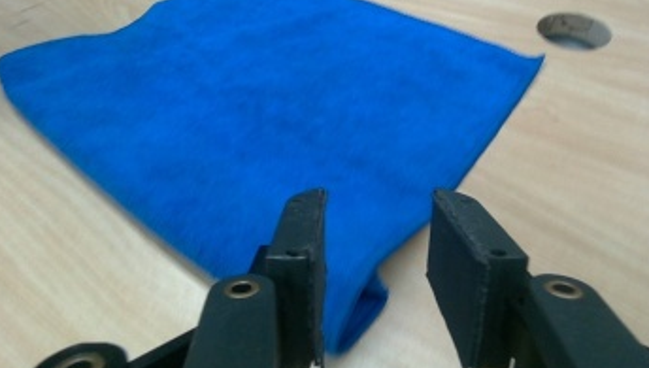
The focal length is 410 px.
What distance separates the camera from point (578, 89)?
24.7 cm

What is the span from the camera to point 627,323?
6.17 inches

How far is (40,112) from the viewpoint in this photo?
0.895 ft

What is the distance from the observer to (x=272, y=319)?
6.1 cm

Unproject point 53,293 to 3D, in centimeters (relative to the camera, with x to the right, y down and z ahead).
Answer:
(-12.3, 5.0, 19.0)

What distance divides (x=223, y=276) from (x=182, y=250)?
0.027 m

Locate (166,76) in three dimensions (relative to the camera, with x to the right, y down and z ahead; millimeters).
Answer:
(-108, -74, 288)

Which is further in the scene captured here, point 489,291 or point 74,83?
point 74,83

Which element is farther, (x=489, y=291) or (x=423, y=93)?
(x=423, y=93)

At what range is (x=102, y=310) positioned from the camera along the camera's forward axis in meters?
0.183

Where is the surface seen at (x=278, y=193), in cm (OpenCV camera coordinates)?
(-2.4, 0.5, 21.3)

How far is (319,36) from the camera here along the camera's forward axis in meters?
0.305

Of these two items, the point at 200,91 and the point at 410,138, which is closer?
the point at 410,138

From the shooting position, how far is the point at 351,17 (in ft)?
1.048

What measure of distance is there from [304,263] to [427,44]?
0.255m

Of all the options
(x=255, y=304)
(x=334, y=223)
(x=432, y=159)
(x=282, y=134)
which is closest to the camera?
(x=255, y=304)

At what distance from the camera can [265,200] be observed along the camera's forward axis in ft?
0.690

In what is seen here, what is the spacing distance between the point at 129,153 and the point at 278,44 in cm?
13.0

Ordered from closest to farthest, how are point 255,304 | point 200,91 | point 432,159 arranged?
1. point 255,304
2. point 432,159
3. point 200,91

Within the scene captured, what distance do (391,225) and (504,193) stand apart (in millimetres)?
62

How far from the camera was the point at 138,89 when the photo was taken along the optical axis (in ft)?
0.924

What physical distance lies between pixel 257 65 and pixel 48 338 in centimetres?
19.8

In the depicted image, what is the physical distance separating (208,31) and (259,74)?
3.03 inches
